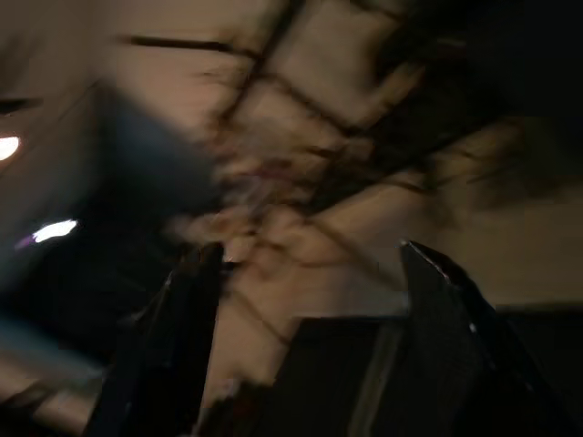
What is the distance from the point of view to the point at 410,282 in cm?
10.8

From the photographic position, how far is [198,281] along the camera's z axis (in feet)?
0.273

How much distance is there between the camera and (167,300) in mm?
75
